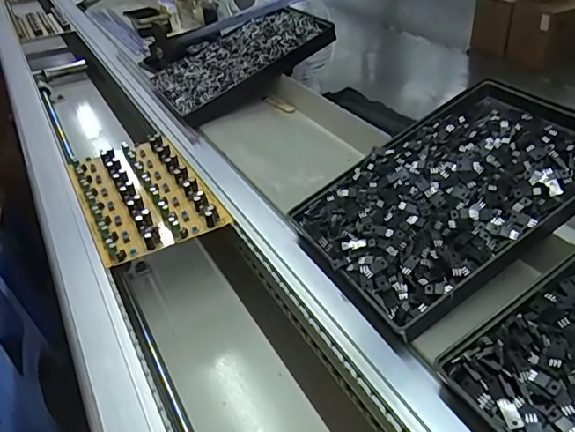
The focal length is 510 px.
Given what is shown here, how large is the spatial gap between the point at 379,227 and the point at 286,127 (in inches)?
13.07

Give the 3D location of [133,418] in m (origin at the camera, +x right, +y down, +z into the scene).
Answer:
(-0.113, 0.148, 0.374)

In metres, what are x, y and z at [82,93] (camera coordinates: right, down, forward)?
(-0.554, -0.329, 1.381)

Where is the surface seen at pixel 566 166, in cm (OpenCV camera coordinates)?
(26.1, -4.6, 46.7)

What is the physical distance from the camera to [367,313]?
0.434 m

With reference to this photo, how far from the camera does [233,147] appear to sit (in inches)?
28.47

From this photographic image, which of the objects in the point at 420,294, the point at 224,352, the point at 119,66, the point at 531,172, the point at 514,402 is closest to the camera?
the point at 514,402

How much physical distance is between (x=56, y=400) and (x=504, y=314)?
1246 mm

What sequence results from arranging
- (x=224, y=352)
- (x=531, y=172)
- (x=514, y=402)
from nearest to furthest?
(x=514, y=402), (x=531, y=172), (x=224, y=352)

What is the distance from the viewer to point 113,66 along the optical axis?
114.2cm

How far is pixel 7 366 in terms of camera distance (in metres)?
1.036

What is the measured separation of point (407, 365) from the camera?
0.407 m

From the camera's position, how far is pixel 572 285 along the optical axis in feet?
1.263

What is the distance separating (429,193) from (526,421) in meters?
0.213

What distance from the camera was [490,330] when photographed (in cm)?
37.8

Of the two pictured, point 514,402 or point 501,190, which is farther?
point 501,190

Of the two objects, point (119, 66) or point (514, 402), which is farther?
point (119, 66)

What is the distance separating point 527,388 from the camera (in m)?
0.341

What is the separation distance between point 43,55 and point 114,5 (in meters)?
0.255

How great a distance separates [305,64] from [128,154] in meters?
0.437

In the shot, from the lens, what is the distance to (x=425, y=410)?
371 millimetres

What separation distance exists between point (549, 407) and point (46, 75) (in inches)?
53.46

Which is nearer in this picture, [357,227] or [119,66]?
[357,227]
